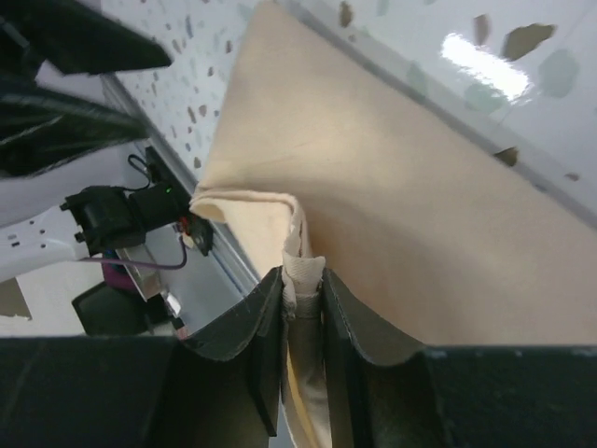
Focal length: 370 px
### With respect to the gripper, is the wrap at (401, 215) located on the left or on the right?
My answer: right.

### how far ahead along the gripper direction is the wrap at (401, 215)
About 0.035 m along the axis.

